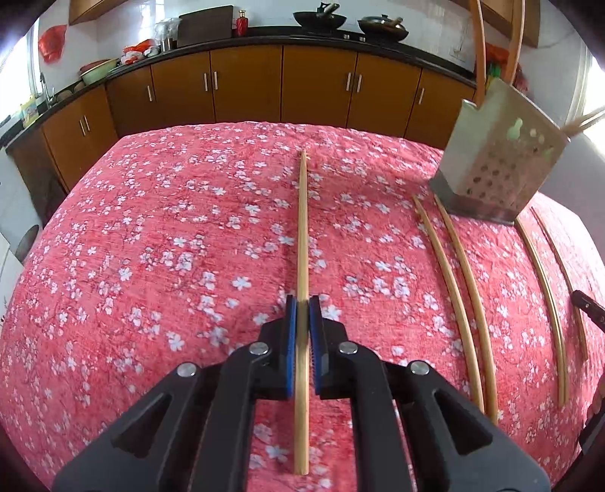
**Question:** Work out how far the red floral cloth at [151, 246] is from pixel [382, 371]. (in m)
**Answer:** approximately 0.168m

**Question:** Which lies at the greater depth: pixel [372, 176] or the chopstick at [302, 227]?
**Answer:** pixel [372, 176]

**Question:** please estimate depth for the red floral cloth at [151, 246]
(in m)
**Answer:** approximately 0.149m

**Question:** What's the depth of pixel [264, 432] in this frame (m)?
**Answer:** approximately 0.086m

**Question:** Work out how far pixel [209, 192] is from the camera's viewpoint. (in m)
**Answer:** approximately 0.189m

